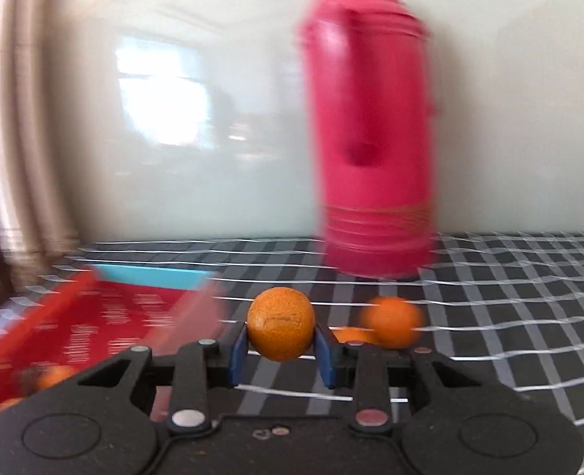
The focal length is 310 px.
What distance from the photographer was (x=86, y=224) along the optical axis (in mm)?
611

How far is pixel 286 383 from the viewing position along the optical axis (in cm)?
20.8

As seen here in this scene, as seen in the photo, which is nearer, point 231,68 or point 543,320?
point 543,320

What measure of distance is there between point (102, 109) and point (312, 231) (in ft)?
1.58

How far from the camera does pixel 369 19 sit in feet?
0.77

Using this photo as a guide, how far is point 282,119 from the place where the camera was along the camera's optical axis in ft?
1.46

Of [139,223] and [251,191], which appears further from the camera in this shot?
[139,223]

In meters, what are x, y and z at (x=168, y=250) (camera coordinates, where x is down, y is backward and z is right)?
(0.020, -0.479, -0.202)

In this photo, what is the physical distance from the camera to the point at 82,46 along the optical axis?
45.9 cm

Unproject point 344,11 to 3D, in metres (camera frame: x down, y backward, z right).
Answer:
(-0.200, -0.218, 0.048)

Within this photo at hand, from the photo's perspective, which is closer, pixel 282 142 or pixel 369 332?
pixel 369 332

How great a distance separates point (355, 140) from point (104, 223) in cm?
57.4

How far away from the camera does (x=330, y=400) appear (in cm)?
18.9

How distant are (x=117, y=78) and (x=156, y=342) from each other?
1.770 feet

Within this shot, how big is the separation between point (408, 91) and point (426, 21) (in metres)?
0.20

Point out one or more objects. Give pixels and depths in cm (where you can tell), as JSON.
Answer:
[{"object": "tall pink flask", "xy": [372, 148], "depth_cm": 28.2}, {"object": "smaller orange", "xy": [352, 334]}, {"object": "red tray", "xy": [93, 327], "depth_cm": 28.0}]

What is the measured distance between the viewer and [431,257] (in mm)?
350

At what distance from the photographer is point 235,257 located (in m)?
0.42
